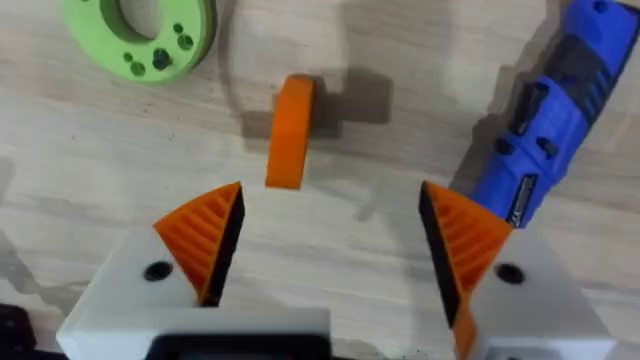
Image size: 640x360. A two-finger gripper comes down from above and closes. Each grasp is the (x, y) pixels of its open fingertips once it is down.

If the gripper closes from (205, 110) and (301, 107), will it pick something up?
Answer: No

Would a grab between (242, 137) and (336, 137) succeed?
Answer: Yes

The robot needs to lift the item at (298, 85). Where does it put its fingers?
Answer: [[254, 131], [325, 138]]

